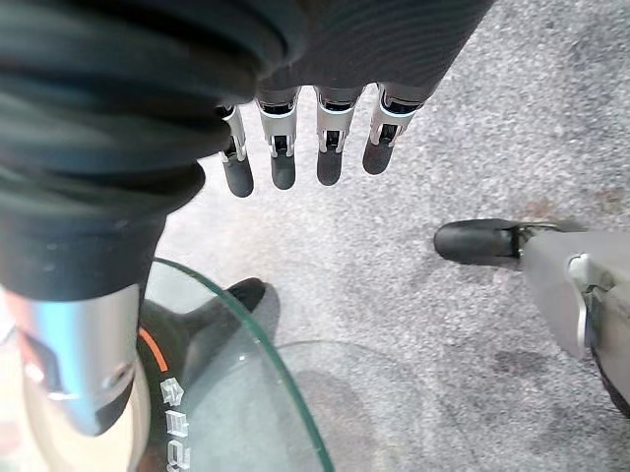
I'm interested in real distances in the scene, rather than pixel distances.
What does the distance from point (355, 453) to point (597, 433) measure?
390 millimetres

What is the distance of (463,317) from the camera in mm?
521

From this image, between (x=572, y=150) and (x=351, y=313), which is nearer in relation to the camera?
(x=572, y=150)

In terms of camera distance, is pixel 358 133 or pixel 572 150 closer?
pixel 572 150

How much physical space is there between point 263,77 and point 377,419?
0.651 meters

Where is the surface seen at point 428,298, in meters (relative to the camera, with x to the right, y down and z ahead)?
(0.223, 0.080, 0.542)

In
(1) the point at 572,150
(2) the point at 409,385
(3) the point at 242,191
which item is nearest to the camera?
(3) the point at 242,191

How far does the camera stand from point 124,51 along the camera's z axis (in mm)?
38

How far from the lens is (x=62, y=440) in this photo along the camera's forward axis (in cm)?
30.9

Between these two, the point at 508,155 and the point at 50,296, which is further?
the point at 508,155

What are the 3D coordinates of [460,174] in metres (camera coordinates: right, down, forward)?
(0.263, -0.128, 0.513)

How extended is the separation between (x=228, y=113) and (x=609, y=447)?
0.691 m

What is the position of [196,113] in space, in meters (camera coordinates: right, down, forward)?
(-0.017, -0.023, 0.052)

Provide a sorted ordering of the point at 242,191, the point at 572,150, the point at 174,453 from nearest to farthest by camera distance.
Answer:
the point at 242,191 < the point at 174,453 < the point at 572,150

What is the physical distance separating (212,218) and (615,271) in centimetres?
70.7

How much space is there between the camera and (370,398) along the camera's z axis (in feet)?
1.951

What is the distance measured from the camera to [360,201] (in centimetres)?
58.7

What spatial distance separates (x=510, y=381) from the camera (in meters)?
0.500

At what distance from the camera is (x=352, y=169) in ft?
1.936

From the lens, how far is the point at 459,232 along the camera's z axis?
0.498m

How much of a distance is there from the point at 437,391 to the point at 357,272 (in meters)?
0.244

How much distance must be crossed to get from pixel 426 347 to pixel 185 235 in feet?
2.007

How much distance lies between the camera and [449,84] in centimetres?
51.5
